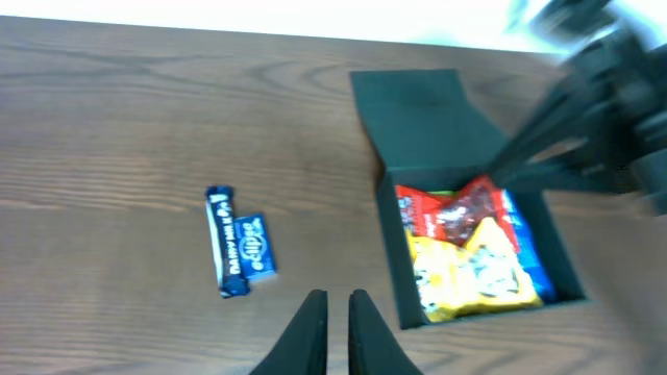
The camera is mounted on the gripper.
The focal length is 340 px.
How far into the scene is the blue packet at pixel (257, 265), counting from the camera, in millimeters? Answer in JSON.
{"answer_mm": 408}
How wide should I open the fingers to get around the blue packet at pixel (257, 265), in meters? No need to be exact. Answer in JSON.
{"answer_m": 0.04}
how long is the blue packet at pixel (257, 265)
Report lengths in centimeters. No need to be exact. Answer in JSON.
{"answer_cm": 8}
